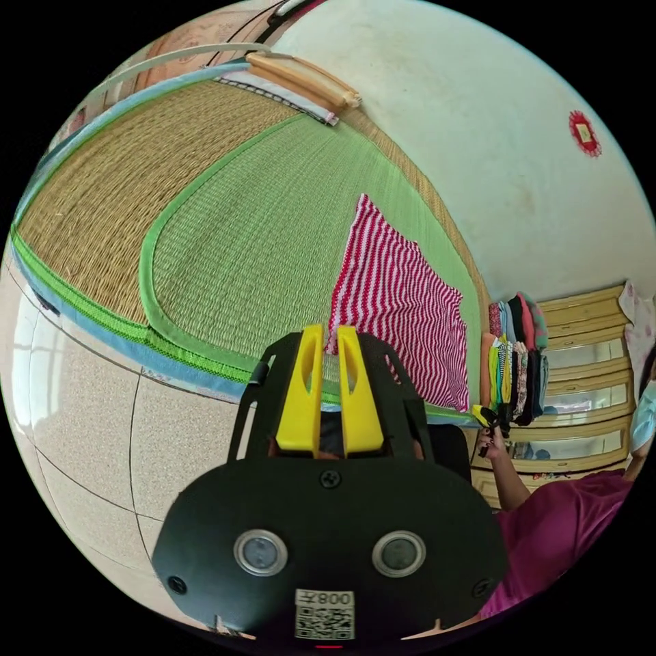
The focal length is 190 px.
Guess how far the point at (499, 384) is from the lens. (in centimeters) 90 centimeters
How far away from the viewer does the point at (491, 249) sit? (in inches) 47 inches
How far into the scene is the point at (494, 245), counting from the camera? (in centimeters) 114 centimeters
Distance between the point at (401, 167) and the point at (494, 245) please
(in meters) 1.08 meters
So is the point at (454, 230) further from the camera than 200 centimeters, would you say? no
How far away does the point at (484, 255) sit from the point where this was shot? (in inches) 50 inches
